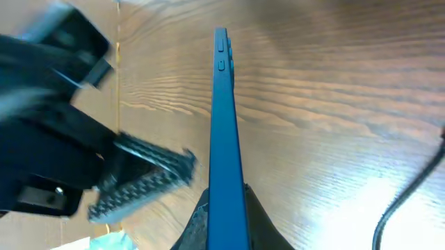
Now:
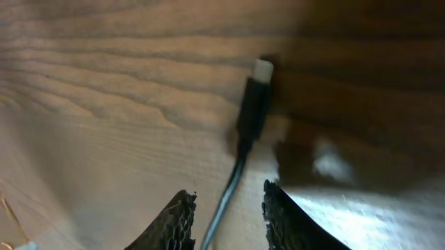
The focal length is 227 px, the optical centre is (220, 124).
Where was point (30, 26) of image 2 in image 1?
[264, 70]
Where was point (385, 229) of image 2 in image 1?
out of view
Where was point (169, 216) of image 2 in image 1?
on the gripper
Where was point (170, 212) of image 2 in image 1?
on the gripper
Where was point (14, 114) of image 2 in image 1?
[199, 121]
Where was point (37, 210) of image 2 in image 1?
[162, 199]
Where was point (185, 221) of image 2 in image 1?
on the gripper
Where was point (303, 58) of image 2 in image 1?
out of view
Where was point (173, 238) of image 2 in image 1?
on the gripper
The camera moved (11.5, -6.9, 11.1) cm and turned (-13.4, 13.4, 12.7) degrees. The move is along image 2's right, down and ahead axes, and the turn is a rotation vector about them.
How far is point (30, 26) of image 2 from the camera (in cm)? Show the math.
In image 1: (264, 70)
Lens distortion: small
Without the rotation = (264, 70) rotated by (13.4, -13.4, -12.7) degrees = (192, 7)
Shift in x = 192 - 30 = 162 px
Pixels from centre = 192 - 220 = -28 px
Depth = (focal length * move right - pixels from centre * move ahead) / shift = (227 * 11.5 - (-28) * 11.1) / 162 = (2610.5 - (-310.8)) / 162 = 2921.3 / 162 = 18.0 cm
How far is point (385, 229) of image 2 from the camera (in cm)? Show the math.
In image 1: out of view, so can't triangulate
Depth: about 8.2 cm
